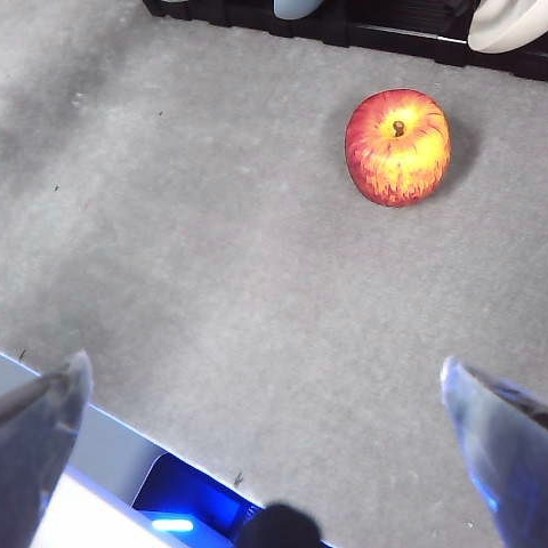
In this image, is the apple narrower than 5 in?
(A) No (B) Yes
B
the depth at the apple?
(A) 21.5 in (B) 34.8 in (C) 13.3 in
C
